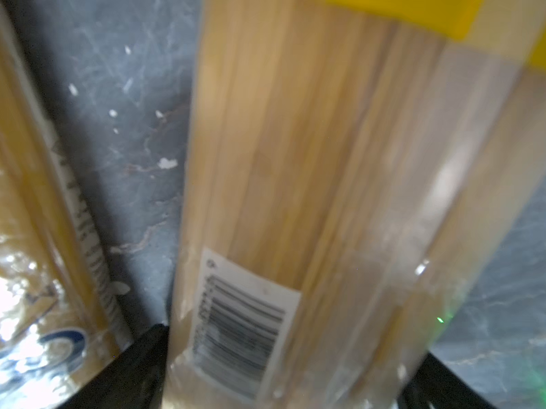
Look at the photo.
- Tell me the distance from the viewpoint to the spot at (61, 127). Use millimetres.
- About 73 mm
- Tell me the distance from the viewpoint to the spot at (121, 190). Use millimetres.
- About 79 mm
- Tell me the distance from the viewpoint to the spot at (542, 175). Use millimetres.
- About 66 mm
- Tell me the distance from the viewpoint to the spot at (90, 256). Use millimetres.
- About 79 mm
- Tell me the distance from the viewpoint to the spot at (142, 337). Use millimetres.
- About 82 mm
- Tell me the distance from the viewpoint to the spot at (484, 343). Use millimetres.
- About 92 mm
